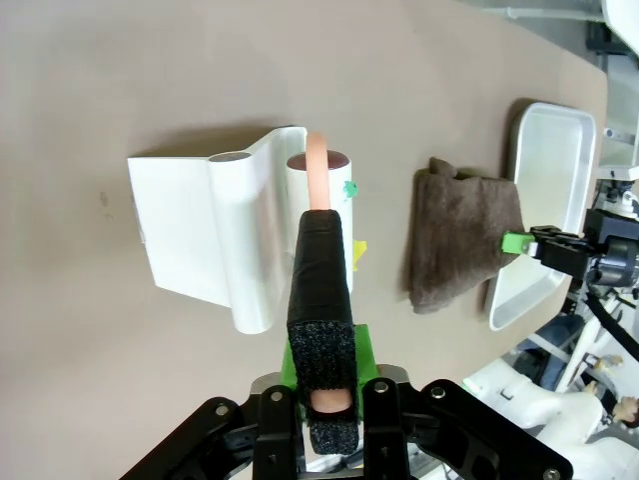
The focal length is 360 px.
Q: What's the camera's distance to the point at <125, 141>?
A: around 8.5 in
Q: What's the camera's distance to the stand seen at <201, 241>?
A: around 8.7 in
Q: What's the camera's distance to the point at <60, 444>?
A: around 10.4 in
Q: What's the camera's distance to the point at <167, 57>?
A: around 8.1 in
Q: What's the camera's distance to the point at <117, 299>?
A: around 10.0 in
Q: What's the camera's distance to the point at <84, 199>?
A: around 8.4 in
